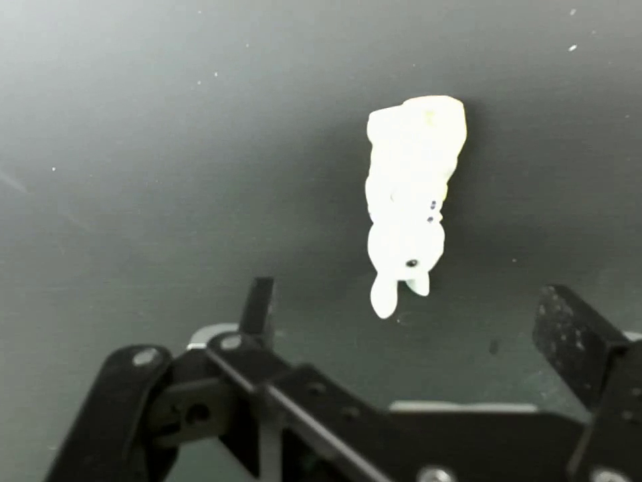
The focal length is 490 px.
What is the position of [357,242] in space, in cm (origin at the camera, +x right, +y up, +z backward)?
(1.8, -0.1, -24.5)

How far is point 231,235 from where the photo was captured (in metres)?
0.25

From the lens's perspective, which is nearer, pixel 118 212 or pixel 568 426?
pixel 568 426

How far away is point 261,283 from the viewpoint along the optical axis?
0.499 ft

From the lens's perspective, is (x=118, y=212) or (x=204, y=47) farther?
(x=118, y=212)

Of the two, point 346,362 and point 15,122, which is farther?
point 346,362

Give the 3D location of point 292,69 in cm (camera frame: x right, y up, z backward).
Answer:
(-1.2, 7.4, -21.1)

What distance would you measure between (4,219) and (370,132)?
0.20 meters

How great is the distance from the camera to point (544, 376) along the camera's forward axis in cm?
27.0

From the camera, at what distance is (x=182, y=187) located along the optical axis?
0.793 feet

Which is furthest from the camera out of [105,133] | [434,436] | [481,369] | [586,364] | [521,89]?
[481,369]

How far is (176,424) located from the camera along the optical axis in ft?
0.37

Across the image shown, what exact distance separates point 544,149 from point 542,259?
5.5cm

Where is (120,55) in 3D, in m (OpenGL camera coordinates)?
(-0.088, 0.082, -0.216)

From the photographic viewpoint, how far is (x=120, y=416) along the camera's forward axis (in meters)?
0.09

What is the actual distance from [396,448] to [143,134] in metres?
0.20

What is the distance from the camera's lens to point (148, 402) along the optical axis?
0.10 meters

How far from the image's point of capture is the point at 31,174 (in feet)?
0.81

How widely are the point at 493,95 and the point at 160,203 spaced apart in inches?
6.47

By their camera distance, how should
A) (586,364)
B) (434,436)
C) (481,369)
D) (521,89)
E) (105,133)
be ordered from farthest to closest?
(481,369), (105,133), (521,89), (586,364), (434,436)

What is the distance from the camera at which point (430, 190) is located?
203mm

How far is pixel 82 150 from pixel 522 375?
10.15 inches

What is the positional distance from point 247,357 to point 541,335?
0.10 metres
